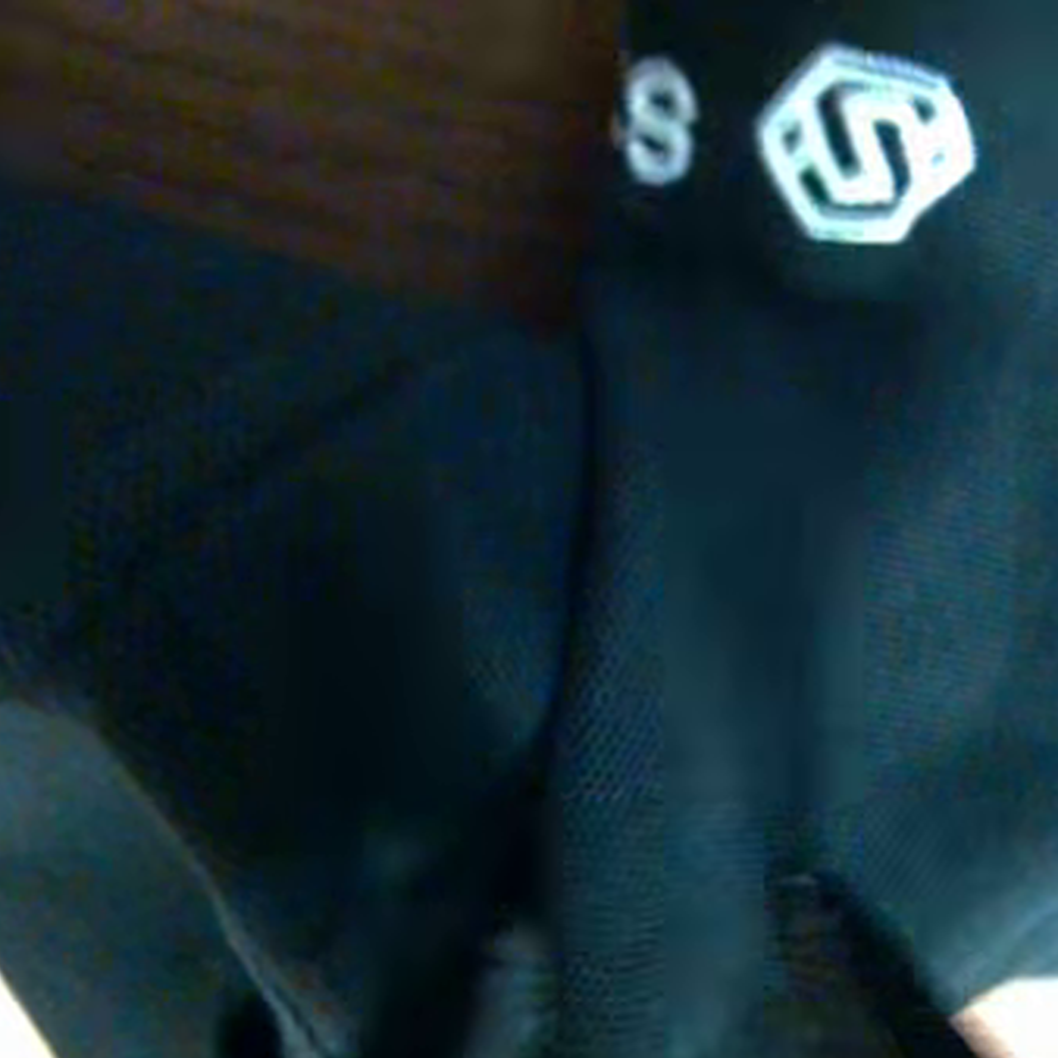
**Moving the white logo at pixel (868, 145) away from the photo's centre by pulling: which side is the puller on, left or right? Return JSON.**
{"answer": "right"}

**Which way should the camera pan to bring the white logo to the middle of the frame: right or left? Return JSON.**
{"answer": "right"}

